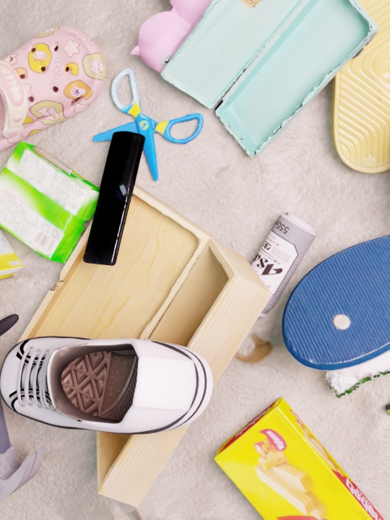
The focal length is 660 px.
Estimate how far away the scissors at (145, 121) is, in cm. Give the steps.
Opposite edges: (112, 79), (199, 134)
Physical size across the view ~ 11.1 cm
Apparent size = sqrt((199 - 112)**2 + (134 - 79)**2) = 103 px
Distance = focal length * physical size / apparent size = 660 * 11.1 / 103 = 71.1 cm
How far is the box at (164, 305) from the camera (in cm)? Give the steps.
Opposite edges: (246, 260), (97, 492)
Physical size across the view ~ 28.9 cm
Apparent size = sqrt((246 - 97)**2 + (492 - 260)**2) = 276 px
Distance = focal length * physical size / apparent size = 660 * 28.9 / 276 = 69.1 cm
